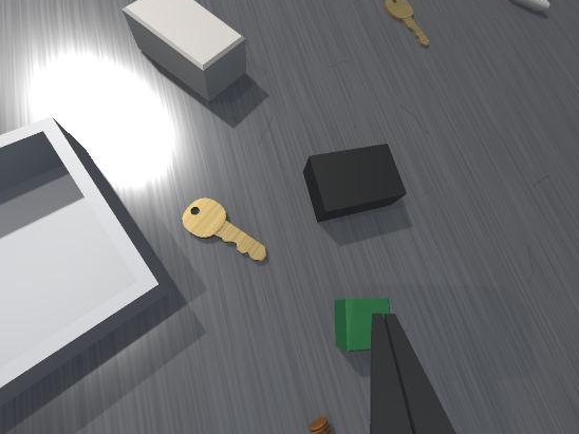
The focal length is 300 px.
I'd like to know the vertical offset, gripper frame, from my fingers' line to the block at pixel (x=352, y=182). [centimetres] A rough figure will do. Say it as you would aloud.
Up: four centimetres.
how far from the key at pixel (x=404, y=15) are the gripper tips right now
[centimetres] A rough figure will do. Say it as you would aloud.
Twenty-two centimetres.
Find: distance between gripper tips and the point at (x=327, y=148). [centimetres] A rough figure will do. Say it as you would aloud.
Ten centimetres.
